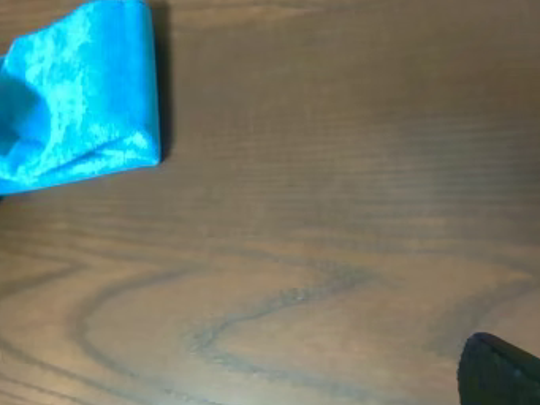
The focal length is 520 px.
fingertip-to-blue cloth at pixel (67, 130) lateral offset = left by 9 centimetres
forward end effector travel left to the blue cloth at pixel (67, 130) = 28 centimetres
